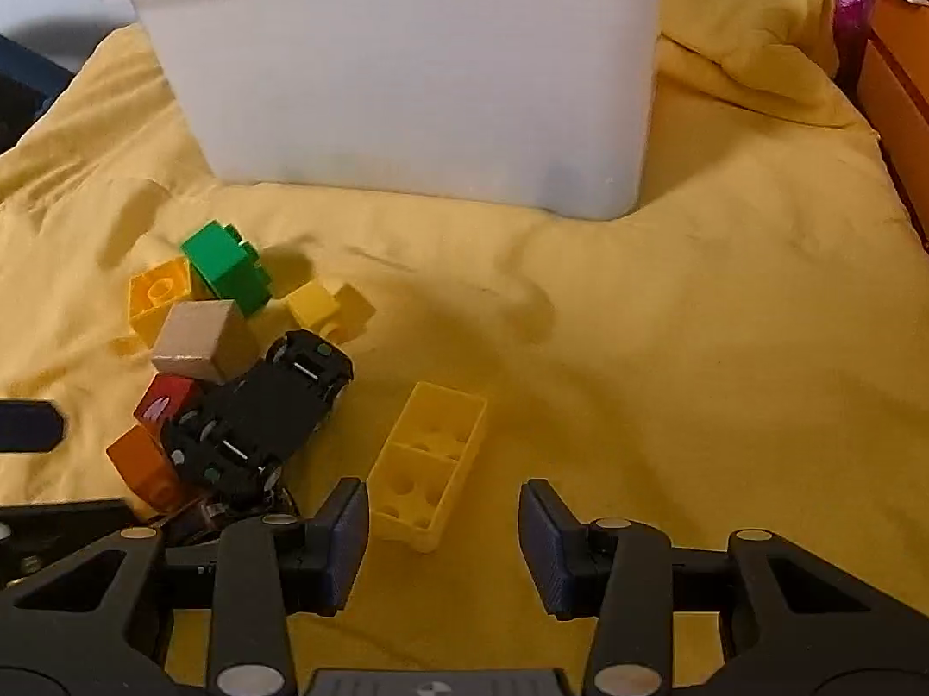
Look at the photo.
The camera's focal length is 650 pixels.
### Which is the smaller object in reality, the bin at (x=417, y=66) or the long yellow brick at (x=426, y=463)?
the long yellow brick

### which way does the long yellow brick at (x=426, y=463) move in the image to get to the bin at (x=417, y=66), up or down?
up

